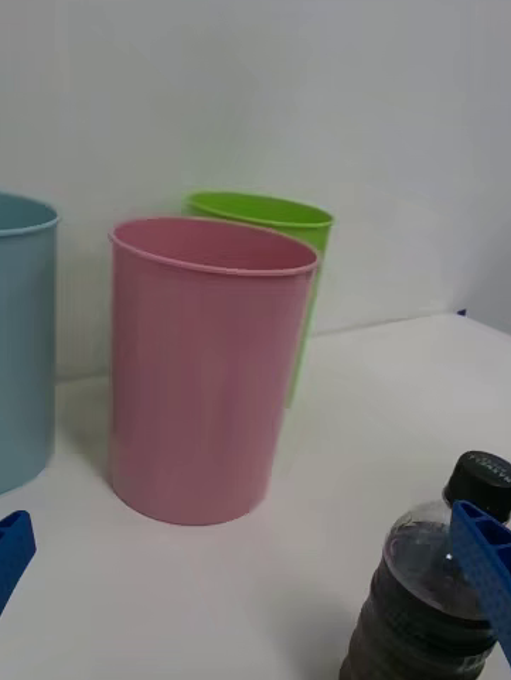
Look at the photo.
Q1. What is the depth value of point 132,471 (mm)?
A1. 450 millimeters or so.

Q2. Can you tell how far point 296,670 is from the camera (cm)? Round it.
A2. 34 centimeters or so.

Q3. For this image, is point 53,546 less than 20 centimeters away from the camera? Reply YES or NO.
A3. NO.

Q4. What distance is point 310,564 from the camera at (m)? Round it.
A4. That's 0.43 meters.

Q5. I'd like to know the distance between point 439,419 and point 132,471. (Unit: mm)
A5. My estimate is 412 millimeters.

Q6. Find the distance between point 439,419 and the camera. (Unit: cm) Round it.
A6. That's 70 centimeters.

